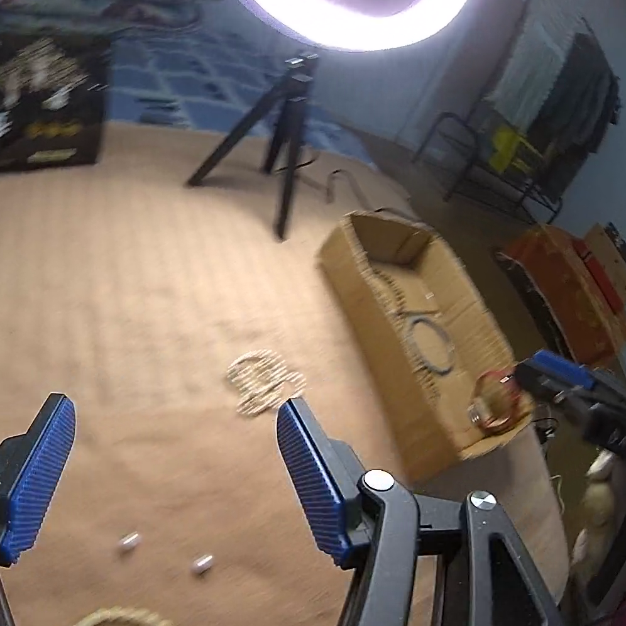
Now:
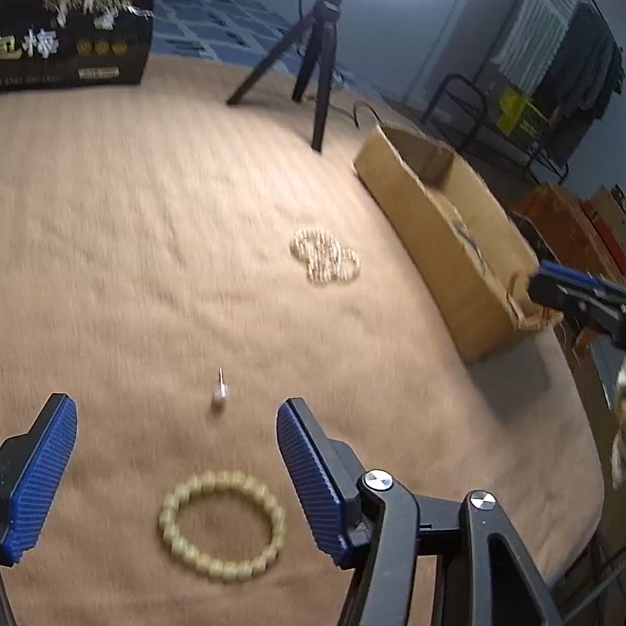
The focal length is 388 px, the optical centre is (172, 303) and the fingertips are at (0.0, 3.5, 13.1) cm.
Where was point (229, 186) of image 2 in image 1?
[170, 300]
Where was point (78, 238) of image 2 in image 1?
[7, 370]
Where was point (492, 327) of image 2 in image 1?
[442, 452]
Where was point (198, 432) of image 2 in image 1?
[109, 571]
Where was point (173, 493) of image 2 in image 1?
[82, 621]
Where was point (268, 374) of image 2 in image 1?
[181, 519]
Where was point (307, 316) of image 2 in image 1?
[231, 455]
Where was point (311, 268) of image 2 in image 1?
[244, 399]
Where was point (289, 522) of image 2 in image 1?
out of view
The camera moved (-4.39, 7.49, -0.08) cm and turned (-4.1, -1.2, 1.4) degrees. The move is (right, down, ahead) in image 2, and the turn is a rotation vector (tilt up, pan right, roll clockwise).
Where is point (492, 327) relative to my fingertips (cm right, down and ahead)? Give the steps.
In image 1: (442, 452)
Lens distortion: too large to triangulate
Depth: about 22.6 cm
Right of the camera: about 25.0 cm
Down from the camera: about 1.9 cm
From the fingertips = (right, down, depth) - fingertips = (25.0, 1.9, 22.6) - (0.0, 3.5, 13.1) = (25.0, -1.6, 9.5) cm
Would closing now pinch that exact spot? no
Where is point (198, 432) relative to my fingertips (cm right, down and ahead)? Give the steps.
In image 1: (109, 571)
Lens distortion: too large to triangulate
Depth: about 19.5 cm
Right of the camera: about 1.4 cm
Down from the camera: about 6.7 cm
From the fingertips = (right, down, depth) - fingertips = (1.4, 6.7, 19.5) - (0.0, 3.5, 13.1) = (1.4, 3.2, 6.4) cm
Would closing now pinch that exact spot? no
